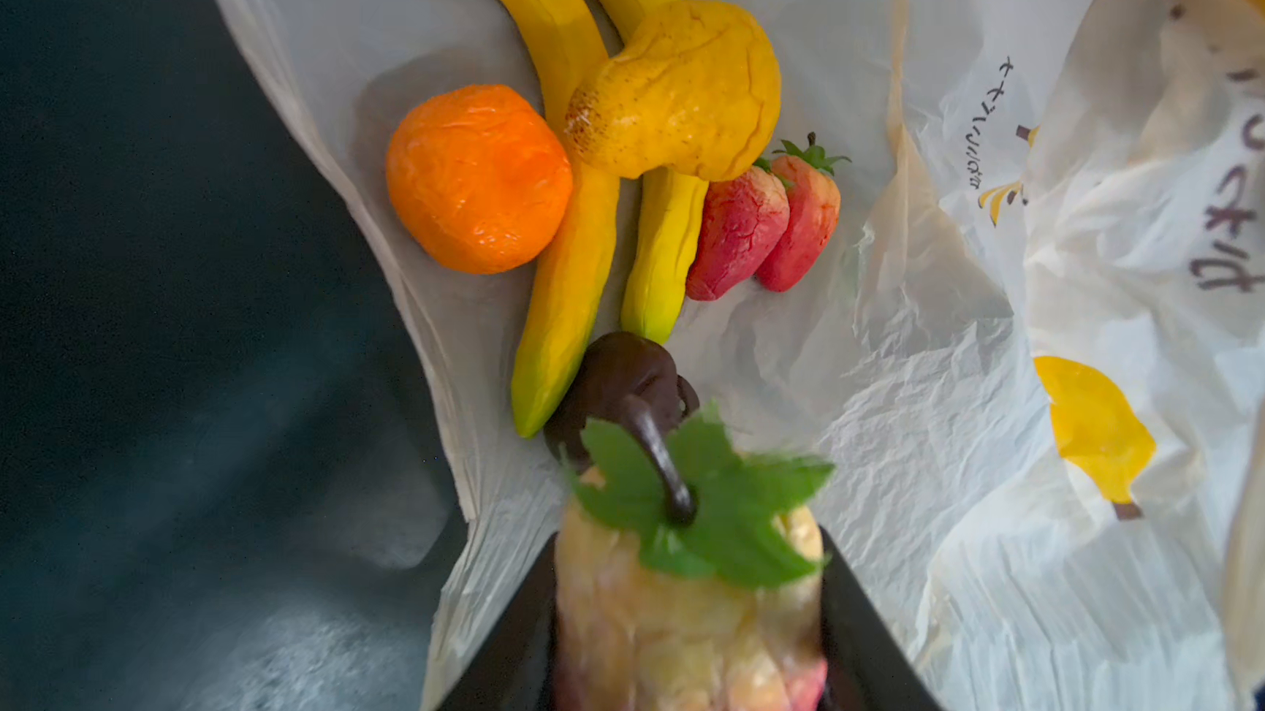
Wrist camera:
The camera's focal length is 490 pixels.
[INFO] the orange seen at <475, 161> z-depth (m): 0.151
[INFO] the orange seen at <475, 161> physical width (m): 0.055
